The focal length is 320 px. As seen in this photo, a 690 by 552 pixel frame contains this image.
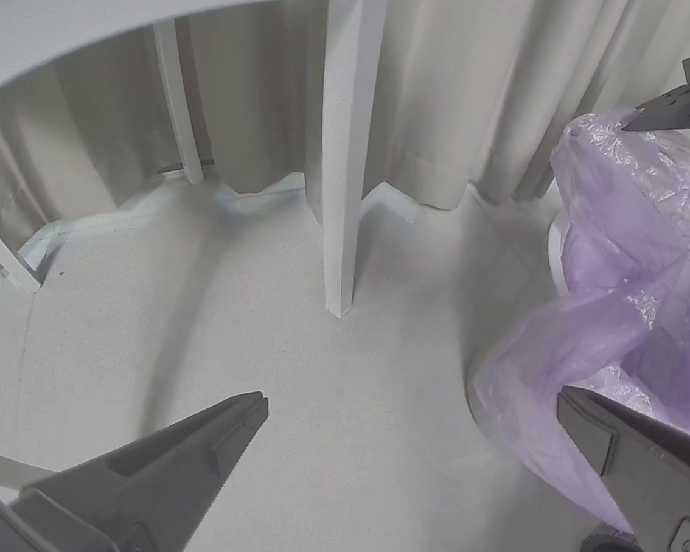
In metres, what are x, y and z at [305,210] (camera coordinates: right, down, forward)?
(-0.069, -0.111, 0.534)

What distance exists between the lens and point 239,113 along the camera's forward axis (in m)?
0.405

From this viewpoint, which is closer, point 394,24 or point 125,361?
point 394,24

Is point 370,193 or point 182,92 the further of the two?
point 370,193

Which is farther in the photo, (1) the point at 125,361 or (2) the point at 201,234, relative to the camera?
(2) the point at 201,234

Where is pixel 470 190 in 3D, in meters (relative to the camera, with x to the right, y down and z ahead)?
(0.250, -0.171, 0.587)

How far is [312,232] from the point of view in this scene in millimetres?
507

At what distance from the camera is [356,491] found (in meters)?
0.302

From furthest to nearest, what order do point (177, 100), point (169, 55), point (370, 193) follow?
point (370, 193) → point (177, 100) → point (169, 55)

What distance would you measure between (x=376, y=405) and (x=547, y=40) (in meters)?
0.539

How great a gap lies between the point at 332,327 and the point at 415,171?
0.282 meters

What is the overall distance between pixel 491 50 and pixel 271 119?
320 millimetres

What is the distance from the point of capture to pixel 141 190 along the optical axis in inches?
21.44

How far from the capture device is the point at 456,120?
1.289 feet

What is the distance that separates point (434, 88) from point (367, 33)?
10.99 inches

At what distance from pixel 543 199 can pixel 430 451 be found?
57.3 cm

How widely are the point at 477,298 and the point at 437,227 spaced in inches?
5.94

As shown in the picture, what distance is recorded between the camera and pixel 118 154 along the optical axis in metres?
0.432

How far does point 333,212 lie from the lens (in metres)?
0.272

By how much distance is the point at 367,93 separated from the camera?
0.613 feet

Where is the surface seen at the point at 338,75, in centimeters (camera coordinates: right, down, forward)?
(-0.8, -12.4, 17.5)

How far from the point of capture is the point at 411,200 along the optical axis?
0.559 metres

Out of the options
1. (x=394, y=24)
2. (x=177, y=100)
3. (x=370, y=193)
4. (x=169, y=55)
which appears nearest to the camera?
(x=394, y=24)
